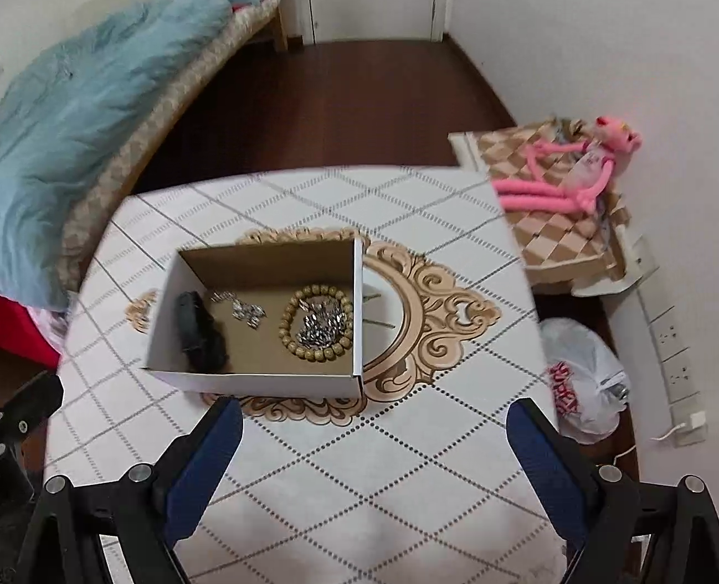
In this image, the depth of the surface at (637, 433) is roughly fifty-two centimetres.
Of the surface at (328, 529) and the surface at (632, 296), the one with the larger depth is the surface at (632, 296).
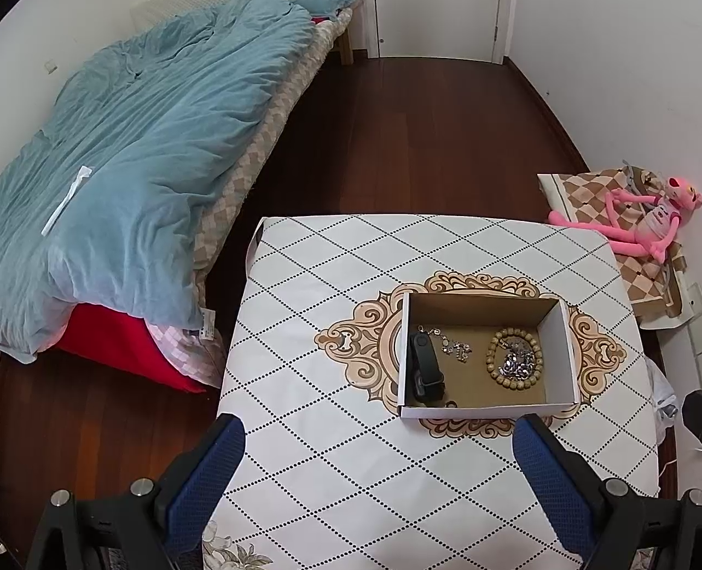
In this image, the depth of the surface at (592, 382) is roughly thirty-two centimetres.
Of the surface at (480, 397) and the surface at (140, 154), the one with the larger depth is the surface at (140, 154).
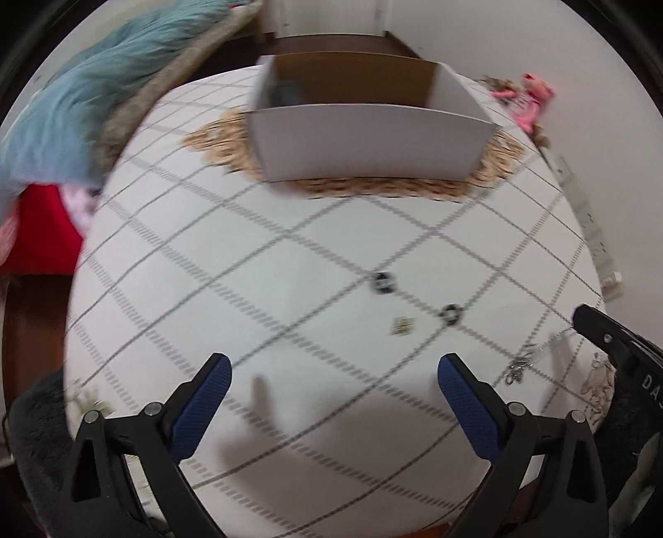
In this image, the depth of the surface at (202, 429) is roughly seven centimetres.
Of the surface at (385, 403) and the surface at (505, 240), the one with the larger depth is the surface at (505, 240).
